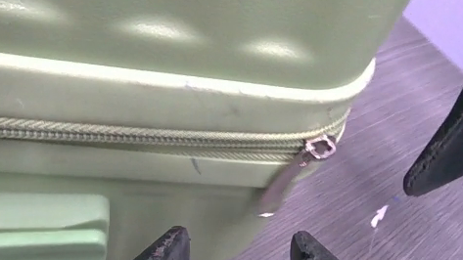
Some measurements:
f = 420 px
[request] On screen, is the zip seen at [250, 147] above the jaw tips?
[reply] yes
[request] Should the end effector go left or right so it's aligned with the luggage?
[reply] left
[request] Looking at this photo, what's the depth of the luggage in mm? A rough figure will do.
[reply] 105
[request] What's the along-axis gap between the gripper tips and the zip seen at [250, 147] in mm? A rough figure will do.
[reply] 14
